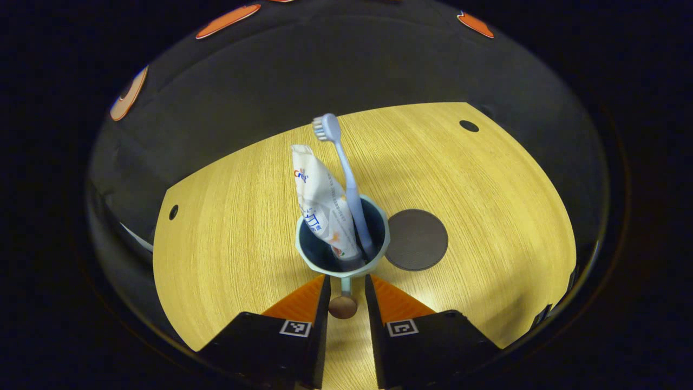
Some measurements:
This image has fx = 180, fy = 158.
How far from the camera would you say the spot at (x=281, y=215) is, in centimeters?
about 27.3 cm
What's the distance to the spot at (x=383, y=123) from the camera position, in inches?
about 14.6 in
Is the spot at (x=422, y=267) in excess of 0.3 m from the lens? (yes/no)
no
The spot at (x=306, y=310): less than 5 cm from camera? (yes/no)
no
